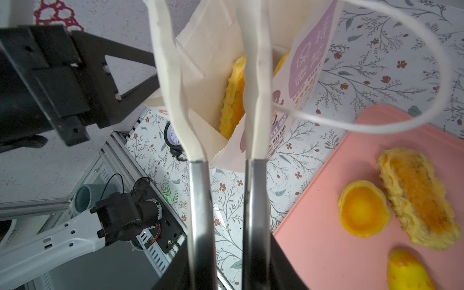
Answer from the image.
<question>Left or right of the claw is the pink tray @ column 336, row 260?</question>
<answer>right</answer>
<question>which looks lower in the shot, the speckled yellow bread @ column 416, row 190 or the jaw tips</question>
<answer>the jaw tips</answer>
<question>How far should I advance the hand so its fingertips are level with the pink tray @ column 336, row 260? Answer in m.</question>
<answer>~0.111 meters</answer>
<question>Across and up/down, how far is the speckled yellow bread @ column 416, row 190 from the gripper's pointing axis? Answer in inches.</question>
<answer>11.5 inches to the right, 3.6 inches down</answer>
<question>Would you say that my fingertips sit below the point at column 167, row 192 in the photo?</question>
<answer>yes</answer>
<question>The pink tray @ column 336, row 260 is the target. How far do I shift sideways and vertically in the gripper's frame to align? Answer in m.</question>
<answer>0.198 meters to the right, 0.233 meters down</answer>
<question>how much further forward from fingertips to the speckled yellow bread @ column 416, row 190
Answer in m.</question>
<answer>~0.129 meters</answer>
